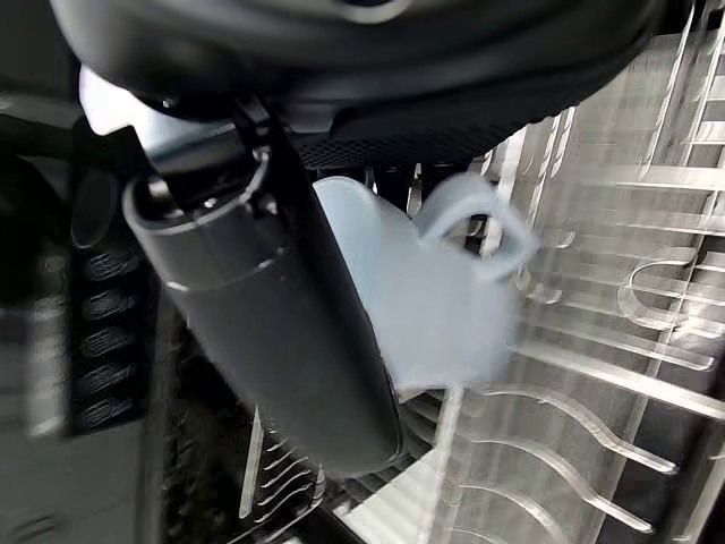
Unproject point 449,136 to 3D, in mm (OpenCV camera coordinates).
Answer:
(19, -31, 73)

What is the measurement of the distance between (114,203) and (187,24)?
204 millimetres

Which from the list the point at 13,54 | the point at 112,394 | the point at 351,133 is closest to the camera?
the point at 351,133

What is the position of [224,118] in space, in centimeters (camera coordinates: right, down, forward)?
(-2.1, -2.5, 5.3)

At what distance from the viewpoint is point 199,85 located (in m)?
0.05

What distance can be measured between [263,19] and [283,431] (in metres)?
0.08

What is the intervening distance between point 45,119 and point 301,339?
0.20 metres

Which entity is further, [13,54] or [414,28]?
[13,54]

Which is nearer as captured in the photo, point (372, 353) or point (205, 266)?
point (205, 266)

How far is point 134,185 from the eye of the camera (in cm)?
5.4

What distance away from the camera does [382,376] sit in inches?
3.40

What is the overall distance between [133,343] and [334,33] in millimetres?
253

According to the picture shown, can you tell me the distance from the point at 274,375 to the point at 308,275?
0.91 inches

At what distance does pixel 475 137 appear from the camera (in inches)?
2.84

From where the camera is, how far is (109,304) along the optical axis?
21.8 centimetres

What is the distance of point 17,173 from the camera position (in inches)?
6.74

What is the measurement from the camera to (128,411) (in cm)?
24.2

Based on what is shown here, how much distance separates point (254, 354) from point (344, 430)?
0.03 meters

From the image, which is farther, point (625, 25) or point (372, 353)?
point (372, 353)

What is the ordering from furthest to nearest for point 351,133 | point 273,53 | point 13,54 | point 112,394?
1. point 112,394
2. point 13,54
3. point 351,133
4. point 273,53

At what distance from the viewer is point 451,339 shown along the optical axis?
0.536 feet

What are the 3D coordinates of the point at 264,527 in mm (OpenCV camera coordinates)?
(-109, 284, 391)

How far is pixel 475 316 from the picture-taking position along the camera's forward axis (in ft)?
0.54
